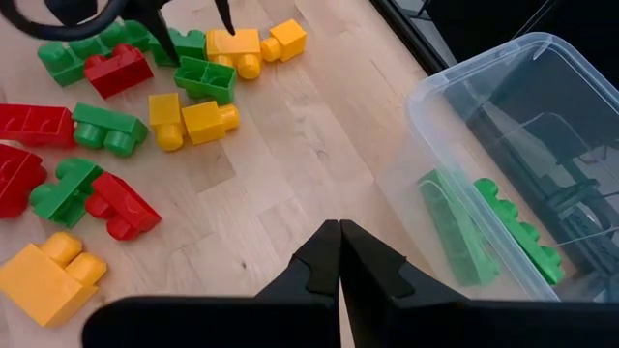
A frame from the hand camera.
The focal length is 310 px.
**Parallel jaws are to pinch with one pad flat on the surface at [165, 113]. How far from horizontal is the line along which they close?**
89 degrees

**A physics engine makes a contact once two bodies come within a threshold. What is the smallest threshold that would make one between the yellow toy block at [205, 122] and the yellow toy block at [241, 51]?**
0.05 meters

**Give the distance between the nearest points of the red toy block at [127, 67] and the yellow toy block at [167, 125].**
0.05 meters

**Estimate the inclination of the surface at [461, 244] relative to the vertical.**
4 degrees

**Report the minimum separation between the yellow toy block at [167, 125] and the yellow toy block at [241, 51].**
0.06 meters

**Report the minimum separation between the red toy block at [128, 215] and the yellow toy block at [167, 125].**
0.05 meters

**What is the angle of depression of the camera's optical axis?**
67 degrees

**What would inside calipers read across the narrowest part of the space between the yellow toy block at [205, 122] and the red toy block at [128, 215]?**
0.08 meters

